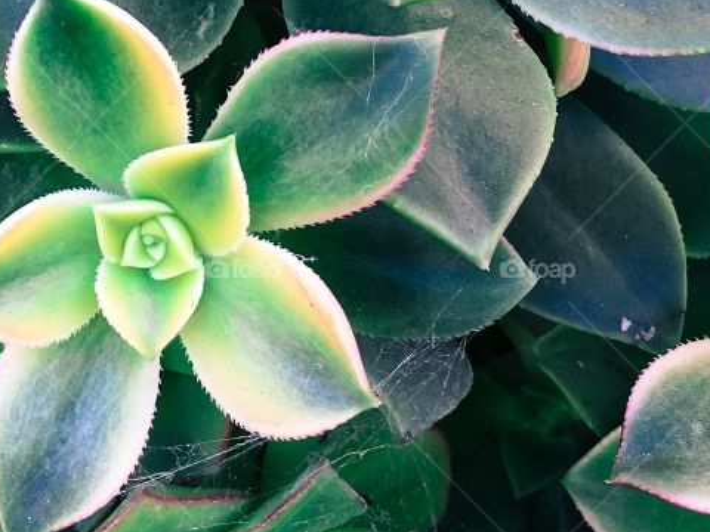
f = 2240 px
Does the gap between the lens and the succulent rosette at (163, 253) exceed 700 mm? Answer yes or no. no
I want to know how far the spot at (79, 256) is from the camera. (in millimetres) 395
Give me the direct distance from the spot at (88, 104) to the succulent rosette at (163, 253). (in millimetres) 31
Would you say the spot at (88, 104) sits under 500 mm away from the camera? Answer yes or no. yes
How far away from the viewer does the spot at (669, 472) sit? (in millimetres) 414
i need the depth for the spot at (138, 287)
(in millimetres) 394
